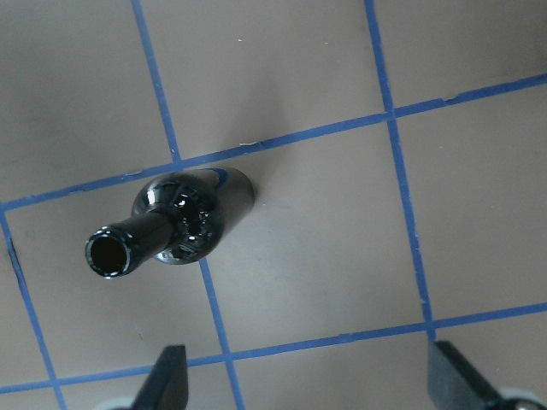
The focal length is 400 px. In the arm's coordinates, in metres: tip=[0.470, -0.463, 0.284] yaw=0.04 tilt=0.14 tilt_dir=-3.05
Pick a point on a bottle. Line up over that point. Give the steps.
Bottle: at (183, 213)
Where the gripper would land: (322, 230)
Error right in the image ≈ -0.094 m
Error up in the image ≈ 0.042 m
Image right, in the arm's axes = (cos(yaw), sin(yaw)) = (cos(0.04), sin(0.04)) = (0.999, 0.040)
Image up, in the arm's axes = (-sin(yaw), cos(yaw)) = (-0.040, 0.999)
Move = error right × image right + error up × image up = -0.094 × (0.999, 0.040) + 0.042 × (-0.040, 0.999) = (-0.096, 0.038) m
Target = tip + move = (0.470, -0.463) + (-0.096, 0.038) = (0.374, -0.425) m
Distance to move = √((-0.096)² + 0.038²) = 0.103 m
Already lined up (within 0.02 m)? 0.103 ≥ 0.02, so no
